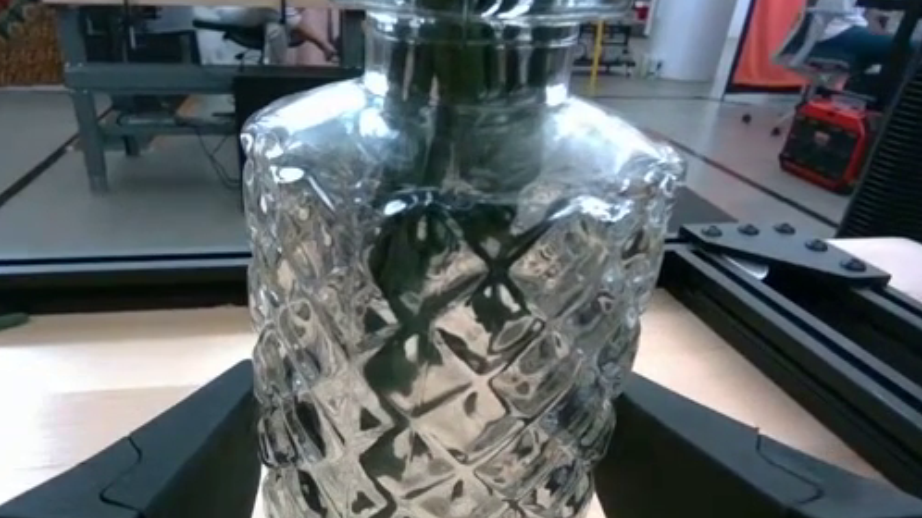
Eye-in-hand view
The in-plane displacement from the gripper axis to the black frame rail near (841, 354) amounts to 154 mm right and 42 mm down.
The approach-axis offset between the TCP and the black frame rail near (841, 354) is 95 mm.
